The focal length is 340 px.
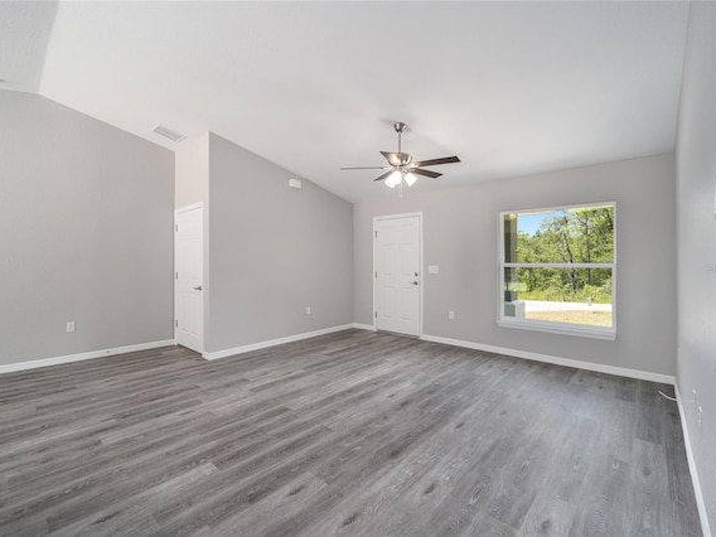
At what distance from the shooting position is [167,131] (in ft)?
15.2

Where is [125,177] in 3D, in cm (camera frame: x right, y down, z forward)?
(-339, -133, 482)

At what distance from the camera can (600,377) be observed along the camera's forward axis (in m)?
3.88

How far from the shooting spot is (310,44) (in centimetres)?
274

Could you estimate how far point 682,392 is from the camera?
2873mm

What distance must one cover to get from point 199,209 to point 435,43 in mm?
3666

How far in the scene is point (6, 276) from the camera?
3.96 meters

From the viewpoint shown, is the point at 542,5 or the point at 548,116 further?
the point at 548,116

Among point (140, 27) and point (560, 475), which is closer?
point (560, 475)

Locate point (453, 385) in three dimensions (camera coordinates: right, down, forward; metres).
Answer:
(1.01, 1.24, 3.62)

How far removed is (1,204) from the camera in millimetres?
3928

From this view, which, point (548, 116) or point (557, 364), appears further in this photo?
point (557, 364)

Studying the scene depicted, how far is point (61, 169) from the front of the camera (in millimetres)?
4314

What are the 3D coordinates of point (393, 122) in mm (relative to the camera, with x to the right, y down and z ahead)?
(387, -1588, 3702)

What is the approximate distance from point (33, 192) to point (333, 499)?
5.06m

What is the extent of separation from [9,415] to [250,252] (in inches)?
117

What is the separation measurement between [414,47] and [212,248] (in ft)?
11.2

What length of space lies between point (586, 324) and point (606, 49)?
3.09 m

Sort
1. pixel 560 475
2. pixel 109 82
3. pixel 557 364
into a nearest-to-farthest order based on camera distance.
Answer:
pixel 560 475, pixel 109 82, pixel 557 364

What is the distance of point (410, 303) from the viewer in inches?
232

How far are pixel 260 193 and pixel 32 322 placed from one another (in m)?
3.29

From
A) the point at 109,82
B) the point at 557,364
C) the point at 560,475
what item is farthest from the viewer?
the point at 557,364

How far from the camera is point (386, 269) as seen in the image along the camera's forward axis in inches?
246
